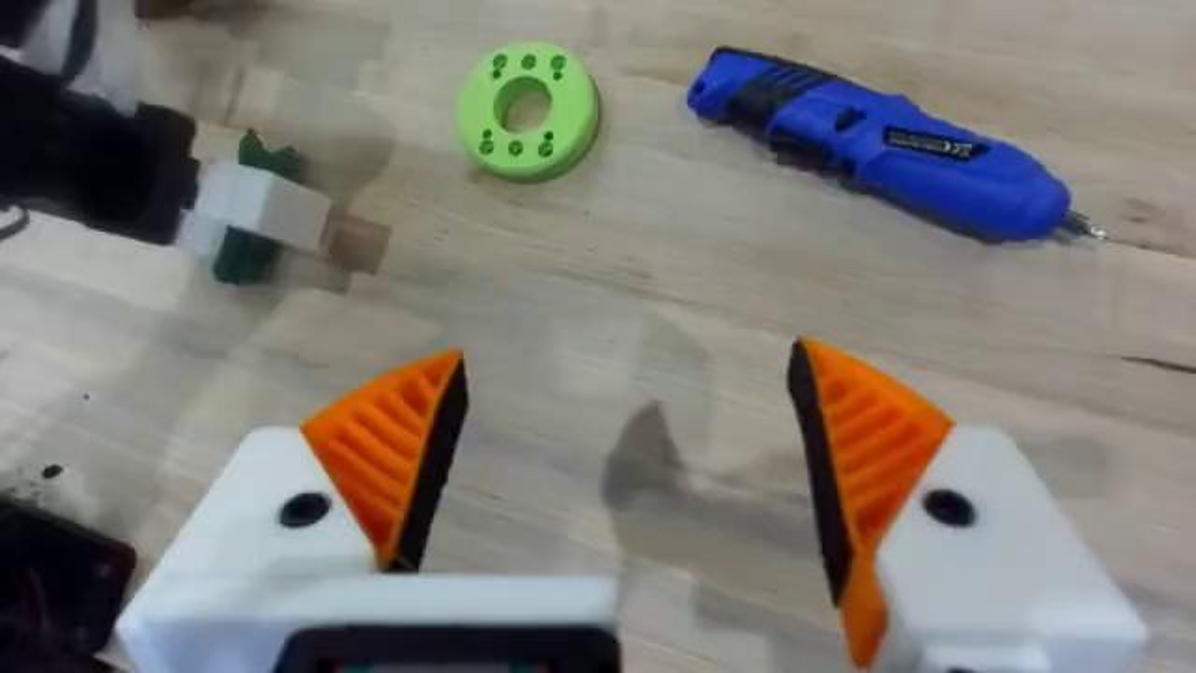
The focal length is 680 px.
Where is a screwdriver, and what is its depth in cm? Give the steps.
Pixel: (879, 144)
Endpoints: (699, 71), (1101, 235)
Size in the image = √((1101 − 699)² + (235 − 71)²) = 434 px
Real size ≈ 23.3 cm
Distance = focal length × real size ÷ size in the image = 680 × 23.3 ÷ 434 = 36.5 cm
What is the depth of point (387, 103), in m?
0.470
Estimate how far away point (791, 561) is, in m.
0.371
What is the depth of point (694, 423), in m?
0.393
